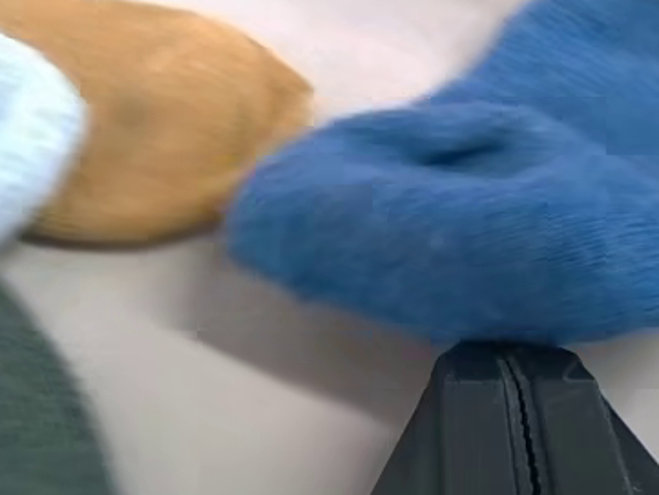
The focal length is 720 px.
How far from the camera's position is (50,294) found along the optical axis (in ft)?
0.399

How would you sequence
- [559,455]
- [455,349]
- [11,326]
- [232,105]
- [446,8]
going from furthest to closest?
[446,8]
[232,105]
[11,326]
[455,349]
[559,455]

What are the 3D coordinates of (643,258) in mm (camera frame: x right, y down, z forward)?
(37, 1, 81)

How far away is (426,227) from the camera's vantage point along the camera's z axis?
8.8 centimetres

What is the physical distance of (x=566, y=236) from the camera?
0.263 ft

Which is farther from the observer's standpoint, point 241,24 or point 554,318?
point 241,24

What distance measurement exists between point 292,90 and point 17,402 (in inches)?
3.43

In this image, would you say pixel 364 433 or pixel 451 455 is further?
pixel 364 433

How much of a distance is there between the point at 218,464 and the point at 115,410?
18 millimetres

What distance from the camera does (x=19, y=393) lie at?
0.325 feet

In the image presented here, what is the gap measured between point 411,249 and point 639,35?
10.5 cm

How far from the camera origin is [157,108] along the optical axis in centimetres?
14.6

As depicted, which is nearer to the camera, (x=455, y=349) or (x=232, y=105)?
(x=455, y=349)

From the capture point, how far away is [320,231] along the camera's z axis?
0.100 m

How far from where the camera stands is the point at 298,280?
10.4cm

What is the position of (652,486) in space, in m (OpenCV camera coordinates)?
(0.030, 0.022, 0.063)

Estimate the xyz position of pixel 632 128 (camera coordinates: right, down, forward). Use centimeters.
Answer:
(5.8, -2.3, 13.3)

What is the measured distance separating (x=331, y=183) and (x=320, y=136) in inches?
0.75

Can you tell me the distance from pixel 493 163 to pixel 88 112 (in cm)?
8.2

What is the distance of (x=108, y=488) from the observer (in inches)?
3.57

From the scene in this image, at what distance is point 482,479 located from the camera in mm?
62

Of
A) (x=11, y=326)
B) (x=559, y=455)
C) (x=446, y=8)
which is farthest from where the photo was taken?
(x=446, y=8)
